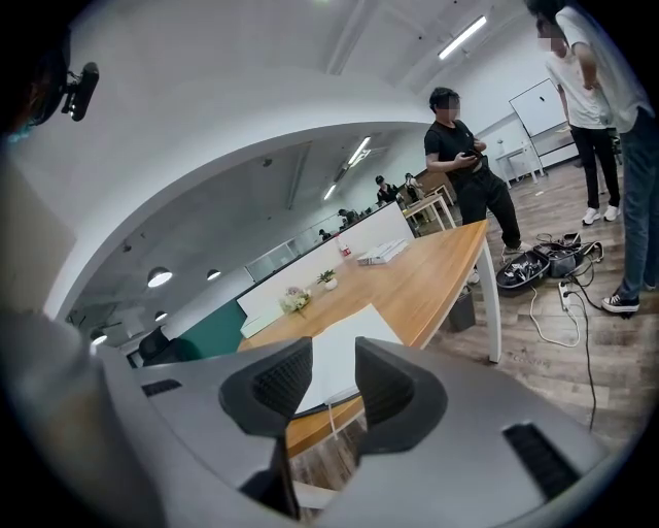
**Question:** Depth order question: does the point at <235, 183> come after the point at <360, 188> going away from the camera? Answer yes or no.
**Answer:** No

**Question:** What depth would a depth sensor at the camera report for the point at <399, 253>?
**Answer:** About 2.2 ft.

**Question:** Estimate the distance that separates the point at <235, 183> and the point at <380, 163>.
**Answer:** They're about 14.5 ft apart.

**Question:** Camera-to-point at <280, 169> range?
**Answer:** It's 11.5 ft away.

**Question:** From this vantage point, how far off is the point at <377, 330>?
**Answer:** 0.9 ft, roughly.

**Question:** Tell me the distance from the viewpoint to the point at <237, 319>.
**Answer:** That's 3.2 ft.

